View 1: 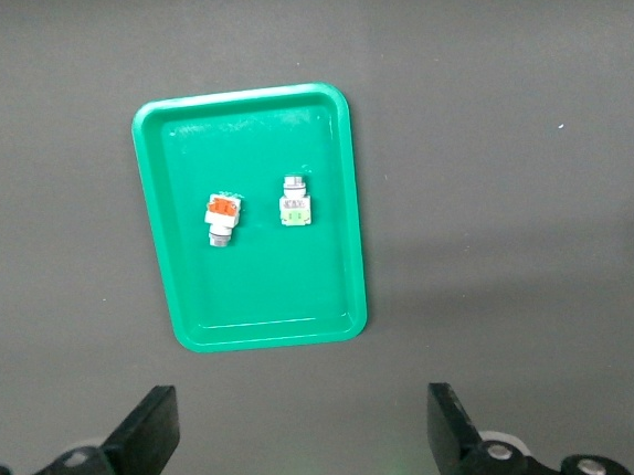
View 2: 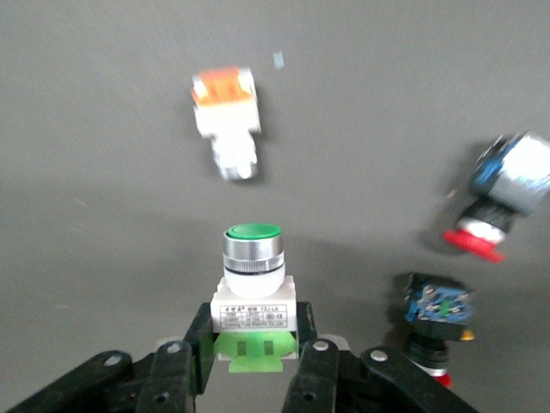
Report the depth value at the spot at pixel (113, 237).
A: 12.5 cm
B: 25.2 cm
B: 25.2 cm
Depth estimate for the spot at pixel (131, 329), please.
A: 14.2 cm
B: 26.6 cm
B: 26.6 cm
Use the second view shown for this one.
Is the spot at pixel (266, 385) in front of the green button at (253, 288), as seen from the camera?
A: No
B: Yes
A: No
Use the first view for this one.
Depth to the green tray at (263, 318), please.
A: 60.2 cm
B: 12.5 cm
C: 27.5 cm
A: 60.2 cm
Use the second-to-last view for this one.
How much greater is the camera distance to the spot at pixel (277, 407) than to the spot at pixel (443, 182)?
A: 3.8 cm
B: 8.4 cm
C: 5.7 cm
B: 8.4 cm
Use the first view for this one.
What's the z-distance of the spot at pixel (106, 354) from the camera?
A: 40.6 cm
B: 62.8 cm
B: 62.8 cm
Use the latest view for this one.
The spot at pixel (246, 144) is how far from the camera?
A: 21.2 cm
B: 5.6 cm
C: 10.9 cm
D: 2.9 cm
A: 21.2 cm
